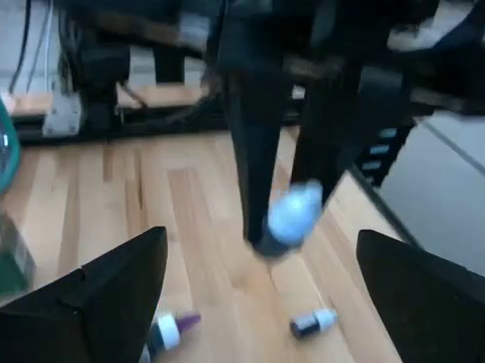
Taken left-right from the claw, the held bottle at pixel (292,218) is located 0.01 m right.
